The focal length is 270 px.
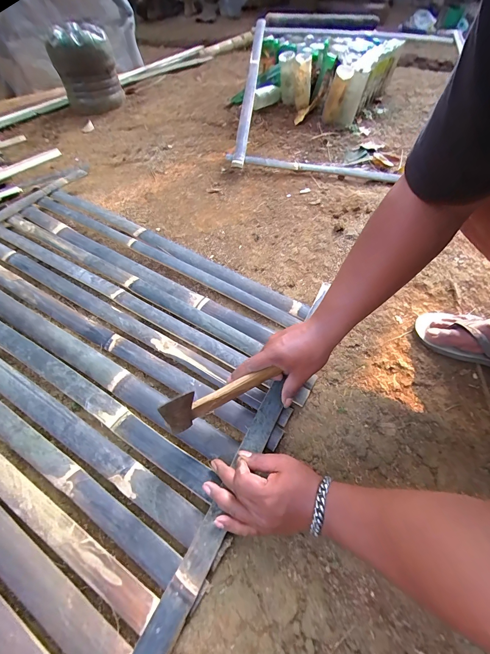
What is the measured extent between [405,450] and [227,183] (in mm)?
842

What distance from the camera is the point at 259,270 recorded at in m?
0.65

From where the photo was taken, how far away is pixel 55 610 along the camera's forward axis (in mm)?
307

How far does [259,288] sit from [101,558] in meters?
0.49

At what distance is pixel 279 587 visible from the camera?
32.8 cm

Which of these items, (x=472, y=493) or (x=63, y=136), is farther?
(x=63, y=136)

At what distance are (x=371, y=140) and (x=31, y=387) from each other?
4.289 feet

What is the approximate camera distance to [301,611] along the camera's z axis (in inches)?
12.49

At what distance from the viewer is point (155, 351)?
1.682 ft

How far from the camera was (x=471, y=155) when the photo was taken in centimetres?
23.9

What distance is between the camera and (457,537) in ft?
0.64

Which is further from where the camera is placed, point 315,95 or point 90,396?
point 315,95

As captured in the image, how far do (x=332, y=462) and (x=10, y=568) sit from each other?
17.05 inches

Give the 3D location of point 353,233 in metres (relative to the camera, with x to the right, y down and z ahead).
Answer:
(0.289, -0.249, 0.725)

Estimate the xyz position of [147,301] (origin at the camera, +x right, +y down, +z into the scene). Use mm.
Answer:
(-202, -53, 566)

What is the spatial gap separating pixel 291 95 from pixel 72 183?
0.94m

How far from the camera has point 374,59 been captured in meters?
1.00

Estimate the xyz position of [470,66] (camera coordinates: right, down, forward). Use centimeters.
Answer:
(17.7, -20.4, 21.4)

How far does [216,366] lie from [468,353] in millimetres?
461

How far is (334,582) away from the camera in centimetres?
33.9

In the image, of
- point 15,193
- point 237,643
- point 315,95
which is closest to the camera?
point 237,643

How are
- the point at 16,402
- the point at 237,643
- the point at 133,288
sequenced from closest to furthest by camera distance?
the point at 237,643 → the point at 16,402 → the point at 133,288

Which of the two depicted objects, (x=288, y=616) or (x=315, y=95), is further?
(x=315, y=95)
